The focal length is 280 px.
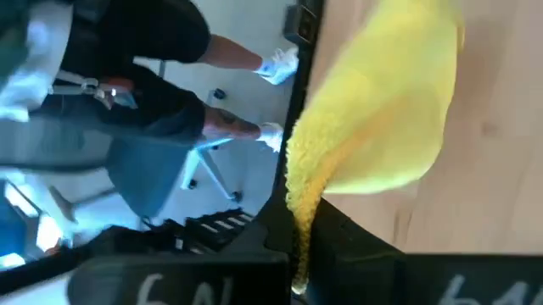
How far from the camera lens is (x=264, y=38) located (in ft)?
5.07

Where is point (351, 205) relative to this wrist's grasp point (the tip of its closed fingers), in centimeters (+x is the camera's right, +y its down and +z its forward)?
(11.1, 5.9, 29.6)

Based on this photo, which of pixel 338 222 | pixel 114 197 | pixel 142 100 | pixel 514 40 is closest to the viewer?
pixel 338 222

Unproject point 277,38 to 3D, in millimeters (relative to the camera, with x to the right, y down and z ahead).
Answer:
(44, -627, 1494)

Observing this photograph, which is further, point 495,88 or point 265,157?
point 265,157

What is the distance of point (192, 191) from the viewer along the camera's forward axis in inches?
72.90

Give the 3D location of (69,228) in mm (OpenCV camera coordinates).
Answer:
(-806, 304, 1095)

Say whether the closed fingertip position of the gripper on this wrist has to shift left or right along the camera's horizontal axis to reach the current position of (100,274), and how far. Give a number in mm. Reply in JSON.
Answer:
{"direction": "left", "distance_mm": 31}

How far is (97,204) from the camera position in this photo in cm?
127.4

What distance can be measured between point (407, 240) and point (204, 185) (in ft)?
5.07

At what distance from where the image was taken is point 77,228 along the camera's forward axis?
1106 mm

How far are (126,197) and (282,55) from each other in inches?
41.57

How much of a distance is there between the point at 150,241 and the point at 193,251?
88mm

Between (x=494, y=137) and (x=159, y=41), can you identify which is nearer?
(x=494, y=137)

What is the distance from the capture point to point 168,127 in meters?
0.87

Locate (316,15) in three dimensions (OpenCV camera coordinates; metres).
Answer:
(0.073, -0.214, 0.423)

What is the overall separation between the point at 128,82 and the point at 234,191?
1004 millimetres

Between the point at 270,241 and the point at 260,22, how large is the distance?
1.68 m

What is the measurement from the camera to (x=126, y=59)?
2.386 ft

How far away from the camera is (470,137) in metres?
0.32

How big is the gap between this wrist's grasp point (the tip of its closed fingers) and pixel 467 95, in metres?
0.32

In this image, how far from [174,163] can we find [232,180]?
1.716ft

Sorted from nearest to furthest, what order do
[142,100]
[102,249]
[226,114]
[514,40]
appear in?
[514,40] → [102,249] → [142,100] → [226,114]

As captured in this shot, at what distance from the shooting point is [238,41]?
1646 millimetres

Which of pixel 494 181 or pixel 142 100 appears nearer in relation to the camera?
pixel 494 181

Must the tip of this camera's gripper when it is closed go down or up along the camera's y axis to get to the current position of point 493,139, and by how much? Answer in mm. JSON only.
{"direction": "up", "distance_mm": 34}

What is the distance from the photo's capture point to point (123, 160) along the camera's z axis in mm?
1366
